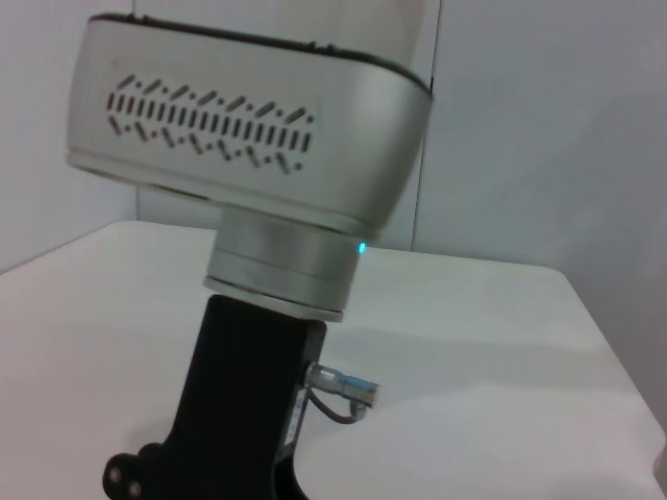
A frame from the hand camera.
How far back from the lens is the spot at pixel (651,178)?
Approximately 80 centimetres.

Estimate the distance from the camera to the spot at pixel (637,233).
Approximately 82 centimetres.

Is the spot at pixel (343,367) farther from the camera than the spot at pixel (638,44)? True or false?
False.

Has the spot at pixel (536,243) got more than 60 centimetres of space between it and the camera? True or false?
True.

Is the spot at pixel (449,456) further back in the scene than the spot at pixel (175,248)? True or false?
False.

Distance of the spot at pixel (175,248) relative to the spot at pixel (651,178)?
Approximately 59 centimetres.

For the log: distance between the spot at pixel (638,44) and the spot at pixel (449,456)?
Approximately 59 centimetres.

